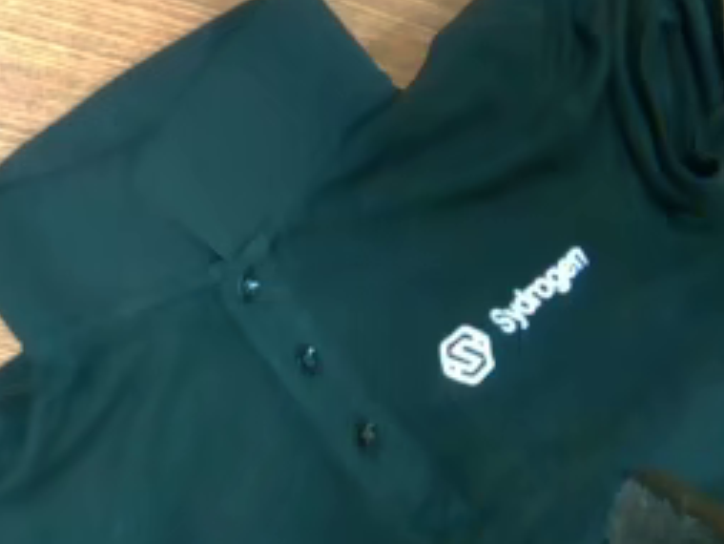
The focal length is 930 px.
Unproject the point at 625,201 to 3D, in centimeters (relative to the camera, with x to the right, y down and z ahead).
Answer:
(11.5, -3.3, 45.1)

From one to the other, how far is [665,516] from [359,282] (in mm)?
304

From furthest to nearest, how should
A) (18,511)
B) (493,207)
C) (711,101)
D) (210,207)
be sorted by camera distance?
(711,101) → (493,207) → (210,207) → (18,511)

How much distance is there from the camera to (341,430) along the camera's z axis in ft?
1.259

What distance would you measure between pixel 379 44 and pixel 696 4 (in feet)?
0.516

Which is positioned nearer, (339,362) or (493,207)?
(339,362)

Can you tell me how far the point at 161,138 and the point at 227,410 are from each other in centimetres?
11.1

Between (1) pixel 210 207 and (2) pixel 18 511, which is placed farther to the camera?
(1) pixel 210 207

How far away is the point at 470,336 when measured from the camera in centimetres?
41.3

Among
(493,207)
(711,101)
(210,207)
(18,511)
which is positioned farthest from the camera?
(711,101)

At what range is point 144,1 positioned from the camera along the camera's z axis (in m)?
0.380

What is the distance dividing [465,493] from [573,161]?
15.6cm

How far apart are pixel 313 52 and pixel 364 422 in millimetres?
156

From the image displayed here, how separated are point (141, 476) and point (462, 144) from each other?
0.646 feet

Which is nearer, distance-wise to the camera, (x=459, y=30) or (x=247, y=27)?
(x=247, y=27)

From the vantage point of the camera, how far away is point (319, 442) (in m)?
0.379

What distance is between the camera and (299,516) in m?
0.370

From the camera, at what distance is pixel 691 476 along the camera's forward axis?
1.479 ft

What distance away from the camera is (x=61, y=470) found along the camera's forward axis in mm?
332

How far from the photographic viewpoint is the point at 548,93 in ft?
1.441

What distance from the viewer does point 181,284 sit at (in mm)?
365

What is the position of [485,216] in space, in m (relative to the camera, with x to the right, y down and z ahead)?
(0.051, -0.025, 0.424)

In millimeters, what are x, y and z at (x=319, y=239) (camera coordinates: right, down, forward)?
(-19, -14, 392)
